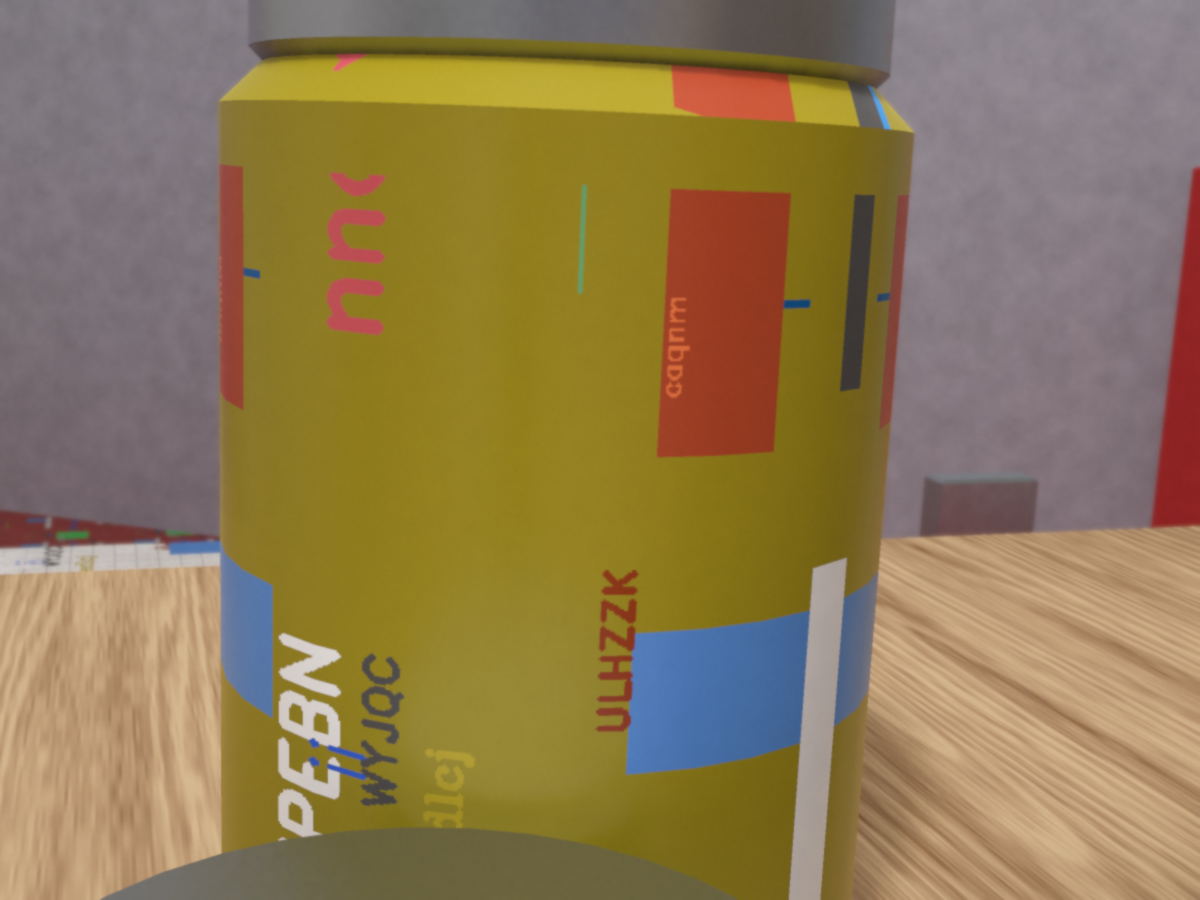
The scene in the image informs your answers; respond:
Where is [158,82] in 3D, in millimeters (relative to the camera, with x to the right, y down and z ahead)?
(-1039, -865, 3544)

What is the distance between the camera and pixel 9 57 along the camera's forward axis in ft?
11.950

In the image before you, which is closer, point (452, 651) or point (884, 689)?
point (452, 651)

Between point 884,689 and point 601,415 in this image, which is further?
point 884,689

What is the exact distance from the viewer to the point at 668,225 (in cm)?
15.8

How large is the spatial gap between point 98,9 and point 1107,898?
3.724m

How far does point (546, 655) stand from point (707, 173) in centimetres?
5.5

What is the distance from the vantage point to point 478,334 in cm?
15.9

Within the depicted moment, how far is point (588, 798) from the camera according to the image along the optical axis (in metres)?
0.169

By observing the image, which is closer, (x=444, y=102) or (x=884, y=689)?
(x=444, y=102)

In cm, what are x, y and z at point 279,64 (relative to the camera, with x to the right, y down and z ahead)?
(-3.7, -4.5, 17.4)

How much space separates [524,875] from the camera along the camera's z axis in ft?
0.508

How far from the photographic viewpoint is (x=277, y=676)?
0.179 m

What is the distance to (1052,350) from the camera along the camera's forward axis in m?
3.092

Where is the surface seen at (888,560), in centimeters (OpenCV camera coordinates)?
(8.1, 3.1, 42.4)

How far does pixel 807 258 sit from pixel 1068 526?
3.131 metres

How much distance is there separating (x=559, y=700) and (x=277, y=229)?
0.061 m

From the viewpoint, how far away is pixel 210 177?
355.0 centimetres

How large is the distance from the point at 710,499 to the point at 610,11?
53 millimetres

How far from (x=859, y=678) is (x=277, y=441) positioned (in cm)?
7.9

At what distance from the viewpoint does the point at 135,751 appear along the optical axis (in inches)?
10.60
